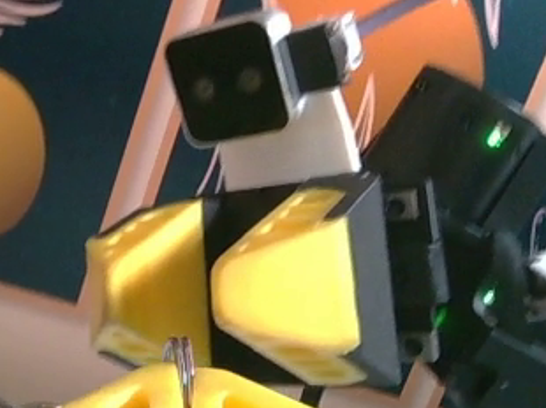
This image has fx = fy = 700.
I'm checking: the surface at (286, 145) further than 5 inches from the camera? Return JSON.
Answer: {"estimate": true}
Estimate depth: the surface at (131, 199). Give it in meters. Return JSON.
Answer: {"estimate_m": 0.666}
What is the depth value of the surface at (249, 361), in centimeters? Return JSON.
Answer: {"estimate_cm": 23.4}
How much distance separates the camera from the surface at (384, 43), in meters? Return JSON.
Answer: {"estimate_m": 0.657}
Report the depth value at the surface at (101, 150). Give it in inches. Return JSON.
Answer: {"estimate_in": 25.5}
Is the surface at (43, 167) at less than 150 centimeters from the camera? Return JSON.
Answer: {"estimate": true}
